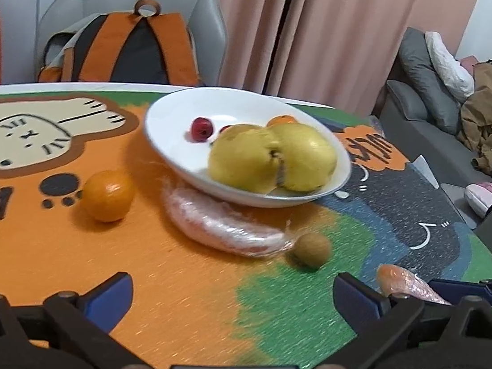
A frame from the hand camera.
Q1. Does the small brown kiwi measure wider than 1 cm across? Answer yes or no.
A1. yes

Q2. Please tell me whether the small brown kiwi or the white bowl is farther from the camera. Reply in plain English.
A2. Of the small brown kiwi and the white bowl, the one sitting further away is the white bowl.

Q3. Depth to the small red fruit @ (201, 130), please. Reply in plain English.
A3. The estimated depth of the small red fruit @ (201, 130) from the camera is 34.0 cm.

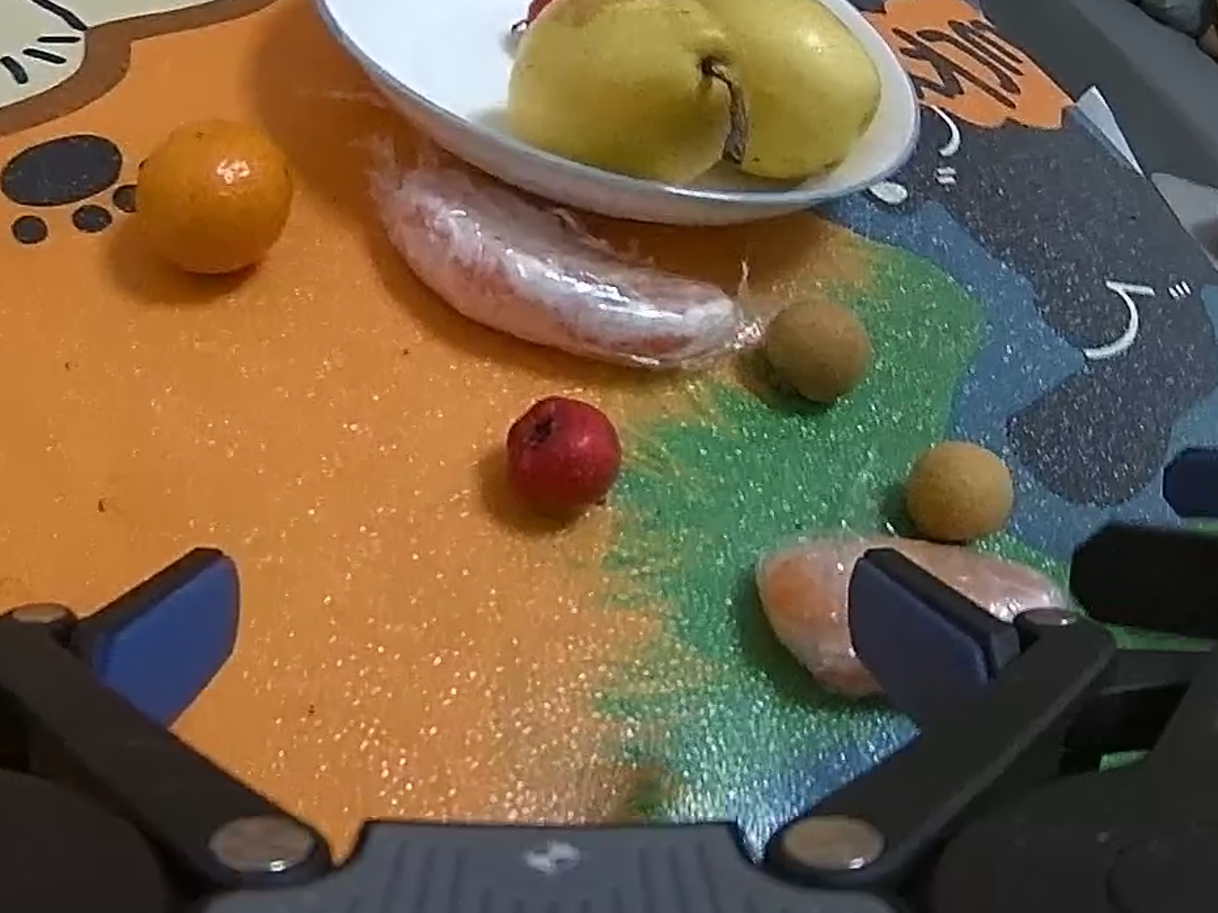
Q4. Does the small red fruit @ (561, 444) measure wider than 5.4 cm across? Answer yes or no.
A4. no

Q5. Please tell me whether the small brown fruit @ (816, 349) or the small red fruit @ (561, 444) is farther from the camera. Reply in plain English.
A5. Of the small brown fruit @ (816, 349) and the small red fruit @ (561, 444), the one sitting further away is the small brown fruit.

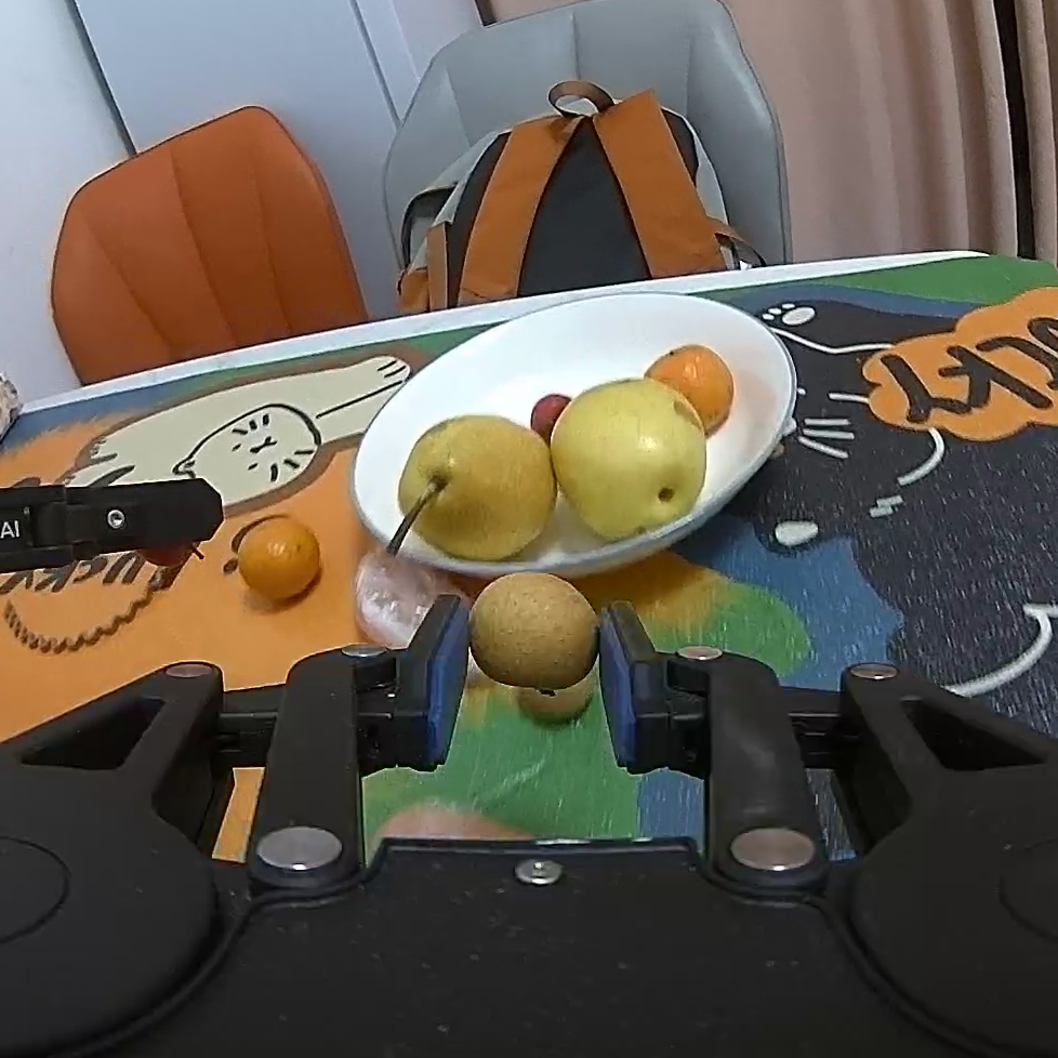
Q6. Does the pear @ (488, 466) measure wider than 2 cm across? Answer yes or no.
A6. yes

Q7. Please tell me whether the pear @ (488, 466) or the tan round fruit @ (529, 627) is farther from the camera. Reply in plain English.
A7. Of the pear @ (488, 466) and the tan round fruit @ (529, 627), the one sitting further away is the pear.

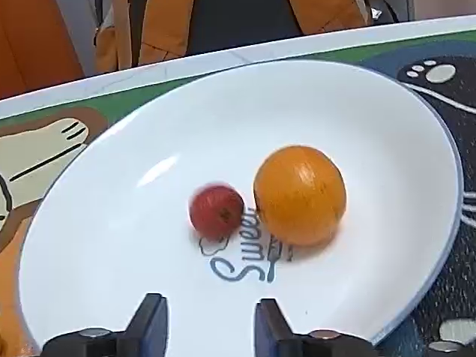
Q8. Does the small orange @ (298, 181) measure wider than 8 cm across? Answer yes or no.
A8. no

